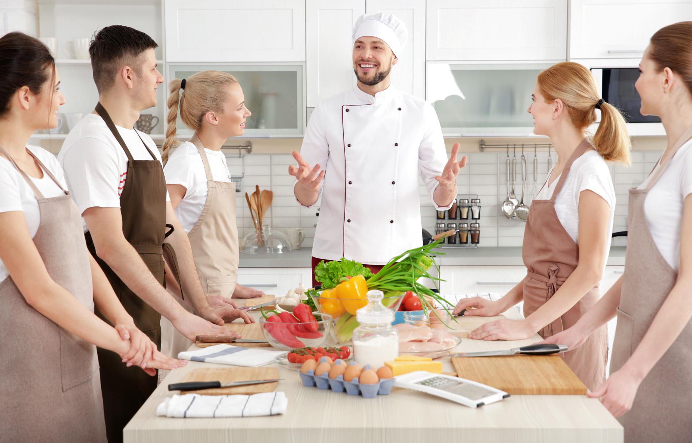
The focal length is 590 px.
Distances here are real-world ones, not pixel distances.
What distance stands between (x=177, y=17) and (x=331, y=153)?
1569 millimetres

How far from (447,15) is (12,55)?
8.67 ft

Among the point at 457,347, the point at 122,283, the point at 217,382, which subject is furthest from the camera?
the point at 122,283

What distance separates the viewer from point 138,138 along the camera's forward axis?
6.08 feet

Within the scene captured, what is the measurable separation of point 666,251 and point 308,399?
34.3 inches

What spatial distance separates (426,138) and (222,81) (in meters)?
0.87

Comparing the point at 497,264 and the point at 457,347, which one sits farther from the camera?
the point at 497,264

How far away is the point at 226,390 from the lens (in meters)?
1.12

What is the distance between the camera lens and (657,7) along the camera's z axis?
133 inches

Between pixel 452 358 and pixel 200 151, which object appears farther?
pixel 200 151

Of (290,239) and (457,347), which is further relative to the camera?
(290,239)

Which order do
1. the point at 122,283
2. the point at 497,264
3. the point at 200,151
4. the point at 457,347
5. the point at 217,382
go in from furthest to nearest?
the point at 497,264 > the point at 200,151 > the point at 122,283 > the point at 457,347 > the point at 217,382

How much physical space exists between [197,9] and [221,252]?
71.5 inches

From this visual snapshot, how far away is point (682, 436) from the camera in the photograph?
4.26ft

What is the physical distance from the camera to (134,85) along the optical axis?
1.79m

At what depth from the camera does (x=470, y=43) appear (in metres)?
3.46

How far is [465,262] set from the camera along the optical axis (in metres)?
3.43

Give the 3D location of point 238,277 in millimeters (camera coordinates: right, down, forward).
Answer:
(-613, 320, 3385)

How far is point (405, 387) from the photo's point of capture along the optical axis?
1.09m

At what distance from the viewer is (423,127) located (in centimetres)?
249

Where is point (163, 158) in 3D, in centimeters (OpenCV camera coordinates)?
(-79, -27, 258)

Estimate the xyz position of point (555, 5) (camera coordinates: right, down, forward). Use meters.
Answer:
(1.20, -1.24, 3.41)

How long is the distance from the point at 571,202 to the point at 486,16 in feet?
6.59
